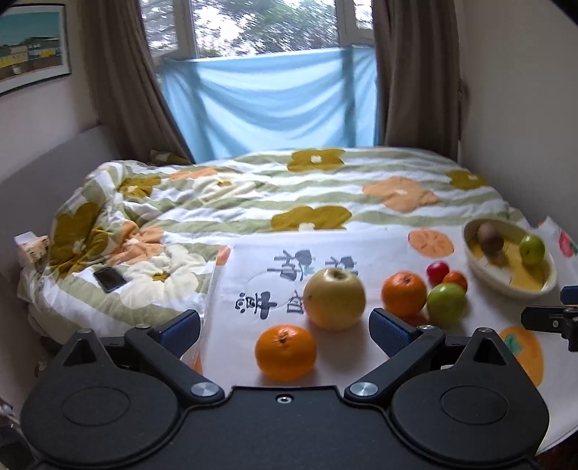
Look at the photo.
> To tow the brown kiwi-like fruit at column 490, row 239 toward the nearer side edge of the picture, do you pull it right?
yes
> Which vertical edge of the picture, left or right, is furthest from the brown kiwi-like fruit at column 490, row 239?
left
